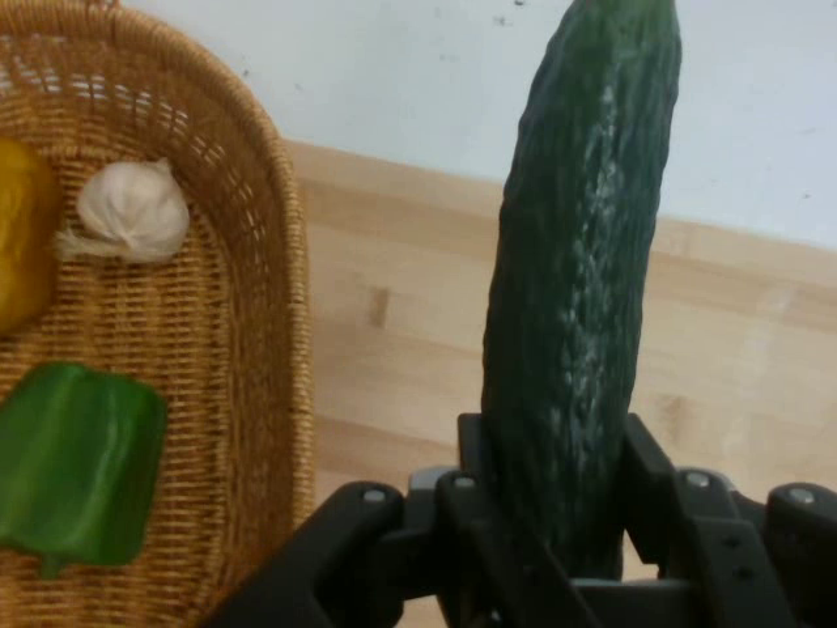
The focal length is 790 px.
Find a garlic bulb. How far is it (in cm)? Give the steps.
Location: (132, 208)
Edges: (77, 215), (187, 209)
Size in the image = √((187 - 77)² + (215 - 209)²) = 110 px
Actual size ≈ 5.0 cm
Distance = focal length · actual size / size in the image = 790 · 5.0 / 110 = 35.9 cm
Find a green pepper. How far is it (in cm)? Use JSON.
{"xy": [72, 465], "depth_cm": 32.3}
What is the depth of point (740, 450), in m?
0.400
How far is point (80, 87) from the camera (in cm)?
39.5
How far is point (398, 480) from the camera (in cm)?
38.8
